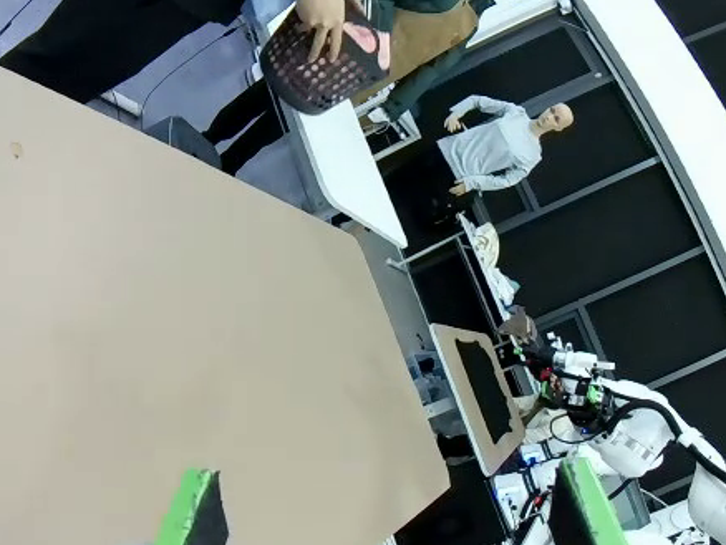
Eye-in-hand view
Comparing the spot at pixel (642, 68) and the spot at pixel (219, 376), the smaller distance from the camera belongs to the spot at pixel (219, 376).
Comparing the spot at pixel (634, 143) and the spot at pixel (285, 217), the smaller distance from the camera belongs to the spot at pixel (285, 217).
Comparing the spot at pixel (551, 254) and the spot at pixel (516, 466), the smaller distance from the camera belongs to the spot at pixel (516, 466).
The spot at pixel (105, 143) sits 0.64 metres from the camera.
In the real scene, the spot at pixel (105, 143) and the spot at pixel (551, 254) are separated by 4.85 metres, point to point.
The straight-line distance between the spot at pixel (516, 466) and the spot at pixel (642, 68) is 3.81 metres.
